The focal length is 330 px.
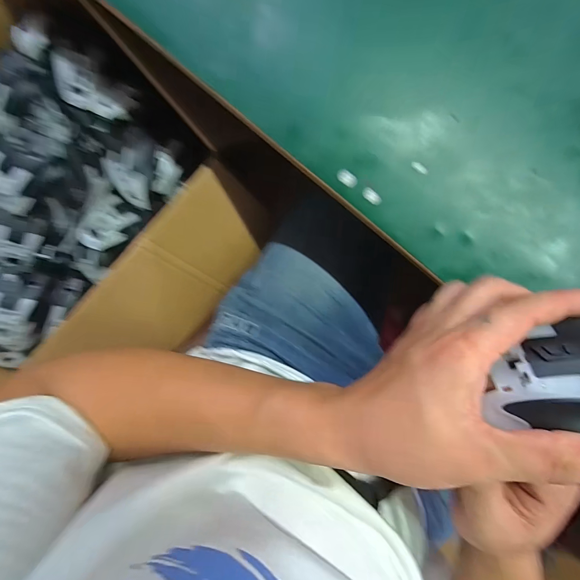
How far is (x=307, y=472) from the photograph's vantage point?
0.267 m

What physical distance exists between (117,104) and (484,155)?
0.452 meters

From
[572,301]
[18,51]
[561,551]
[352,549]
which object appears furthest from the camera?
[561,551]

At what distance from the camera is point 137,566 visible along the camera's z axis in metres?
0.158

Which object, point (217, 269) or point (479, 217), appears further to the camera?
point (217, 269)

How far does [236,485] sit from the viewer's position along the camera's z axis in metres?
0.251

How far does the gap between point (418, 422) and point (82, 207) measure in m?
0.501

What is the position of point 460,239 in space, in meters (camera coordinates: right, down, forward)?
(0.145, -0.044, 0.279)

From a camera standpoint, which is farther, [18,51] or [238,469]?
[18,51]

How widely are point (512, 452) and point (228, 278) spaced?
0.417m

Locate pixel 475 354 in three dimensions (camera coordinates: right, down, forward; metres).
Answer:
(0.099, 0.034, 0.175)

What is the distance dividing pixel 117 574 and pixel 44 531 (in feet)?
0.132

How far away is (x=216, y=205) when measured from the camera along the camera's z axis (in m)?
0.445

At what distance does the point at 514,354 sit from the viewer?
183mm

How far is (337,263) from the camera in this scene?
50.1 cm

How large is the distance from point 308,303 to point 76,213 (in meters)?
0.354

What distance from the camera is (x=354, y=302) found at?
1.424 ft

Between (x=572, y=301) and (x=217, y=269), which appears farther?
(x=217, y=269)

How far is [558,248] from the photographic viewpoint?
26.9 centimetres

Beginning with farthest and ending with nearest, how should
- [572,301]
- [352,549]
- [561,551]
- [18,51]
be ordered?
[561,551], [18,51], [352,549], [572,301]

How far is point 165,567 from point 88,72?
0.558 metres

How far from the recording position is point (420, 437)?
0.571 feet

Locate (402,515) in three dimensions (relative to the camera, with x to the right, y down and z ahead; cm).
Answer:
(11.4, 22.9, 33.1)
